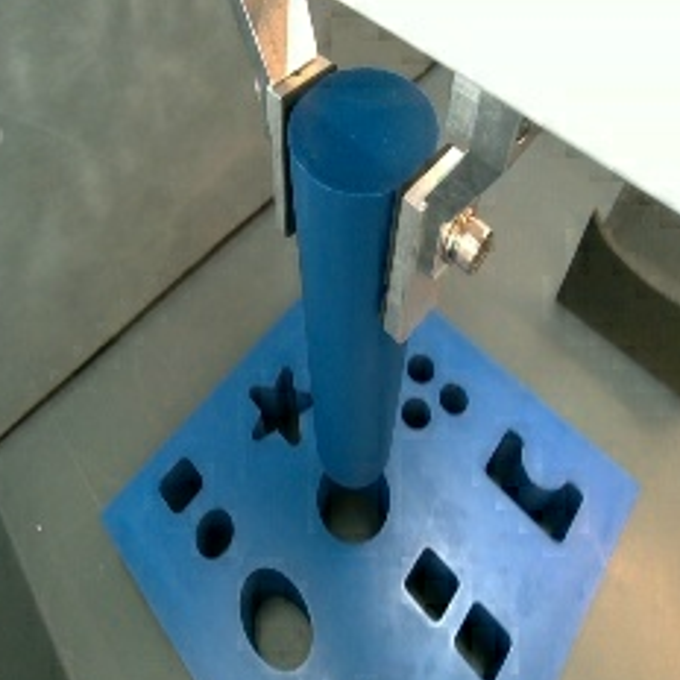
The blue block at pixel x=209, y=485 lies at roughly 274 millimetres from the camera.
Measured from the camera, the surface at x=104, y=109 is 373 millimetres away.
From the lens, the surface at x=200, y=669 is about 229 millimetres away.
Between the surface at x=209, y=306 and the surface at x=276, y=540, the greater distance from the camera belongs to the surface at x=209, y=306.
